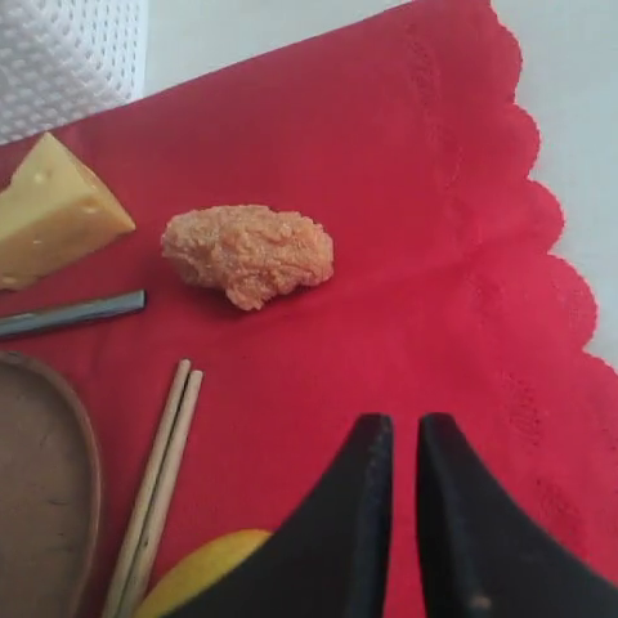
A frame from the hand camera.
Sweeping right in the camera image, does the gripper travel away from or toward the cheese? Answer: away from
Suppose a toy car drives from the cheese straight to the photo's right side. Does it have to cross the middle of the photo? Answer: yes
